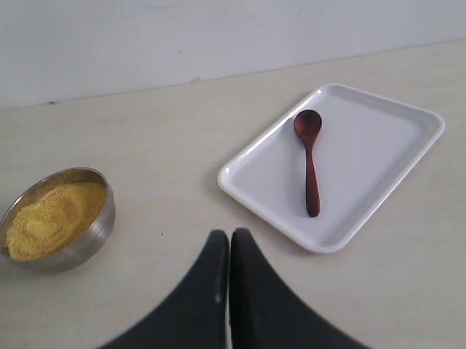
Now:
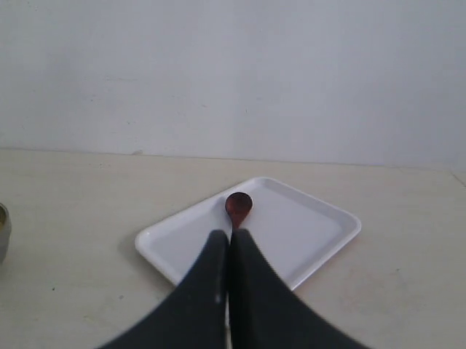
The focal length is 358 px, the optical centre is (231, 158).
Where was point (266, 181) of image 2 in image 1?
[333, 88]
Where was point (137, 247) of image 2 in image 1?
[220, 185]
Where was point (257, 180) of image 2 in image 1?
[324, 89]
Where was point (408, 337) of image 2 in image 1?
out of view
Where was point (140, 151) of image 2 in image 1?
[197, 78]
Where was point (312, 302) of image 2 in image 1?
[397, 218]
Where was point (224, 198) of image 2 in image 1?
[292, 119]
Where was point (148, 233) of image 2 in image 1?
[227, 169]
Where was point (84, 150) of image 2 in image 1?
[145, 87]
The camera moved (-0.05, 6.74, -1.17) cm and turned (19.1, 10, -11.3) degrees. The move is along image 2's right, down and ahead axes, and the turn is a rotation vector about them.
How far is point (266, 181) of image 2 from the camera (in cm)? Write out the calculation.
Same point in image 1: (333, 88)
Lens distortion: small
Corrected for the turn = (333, 88) rotated by (-19.1, -10, 11.3) degrees = (267, 223)
Shift in y = 223 − 181 = 42 px
Pixels from centre = 223 − 158 = 65 px
Depth = (focal length × move down − pixels from centre × move ahead) / shift = (358 × 6.74 − 65 × (-1.17)) / 42 = (2412.92 − (-76.05)) / 42 = 2488.97 / 42 = 59.3 cm
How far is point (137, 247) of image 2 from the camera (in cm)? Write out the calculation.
Same point in image 1: (220, 185)
Lens distortion: small
Corrected for the turn = (220, 185) rotated by (-19.1, -10, 11.3) degrees = (134, 305)
Shift in y = 305 − 247 = 58 px
Pixels from centre = 305 − 158 = 147 px
Depth = (focal length × move down − pixels from centre × move ahead) / shift = (358 × 6.74 − 147 × (-1.17)) / 58 = (2412.92 − (-171.99)) / 58 = 2584.91 / 58 = 44.6 cm
